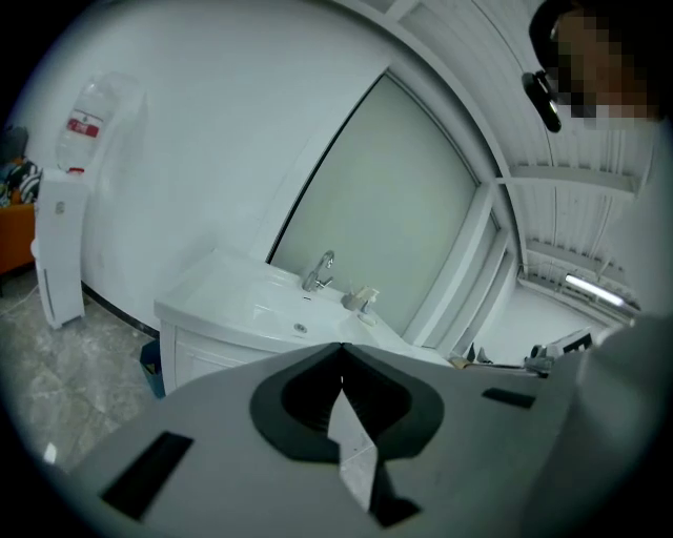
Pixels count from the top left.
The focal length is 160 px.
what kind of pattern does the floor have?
grey, marble-like mottling
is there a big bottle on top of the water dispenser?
yes, there is
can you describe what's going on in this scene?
it's a wide fisheye view of a bright, mostly white room, with a gripper in the foreground facing a white washbasin. a water dispenser stands off to the left on a grey floor, and a person with a blurred-out face is partly visible at the top right. the ceiling is white with exposed beams.
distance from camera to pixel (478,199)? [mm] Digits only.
1405
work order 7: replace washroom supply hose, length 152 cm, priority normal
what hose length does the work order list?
the work order lists a hose length of 152 cm.
